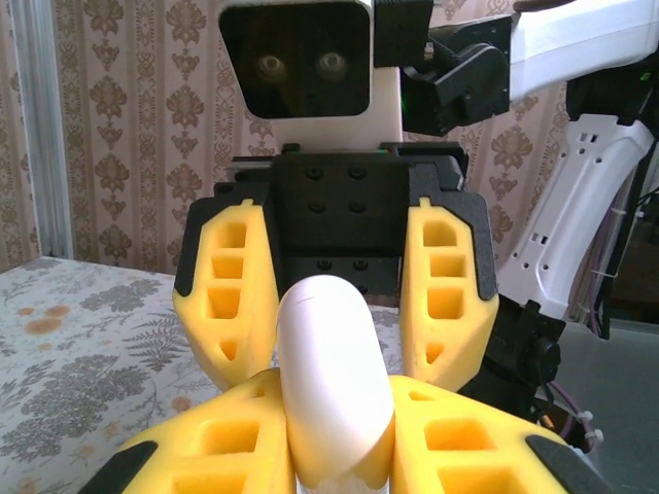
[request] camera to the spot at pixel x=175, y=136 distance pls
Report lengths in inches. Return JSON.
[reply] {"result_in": 28.0}
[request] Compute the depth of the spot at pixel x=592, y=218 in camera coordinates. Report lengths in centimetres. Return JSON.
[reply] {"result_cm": 38.1}
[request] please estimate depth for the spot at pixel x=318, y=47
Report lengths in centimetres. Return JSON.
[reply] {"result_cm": 11.0}
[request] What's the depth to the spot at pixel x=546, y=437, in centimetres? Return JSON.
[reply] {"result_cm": 6.2}
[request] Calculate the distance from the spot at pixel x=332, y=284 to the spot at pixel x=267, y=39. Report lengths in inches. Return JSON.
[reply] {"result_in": 2.8}
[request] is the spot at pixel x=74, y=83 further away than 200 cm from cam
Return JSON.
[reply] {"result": false}
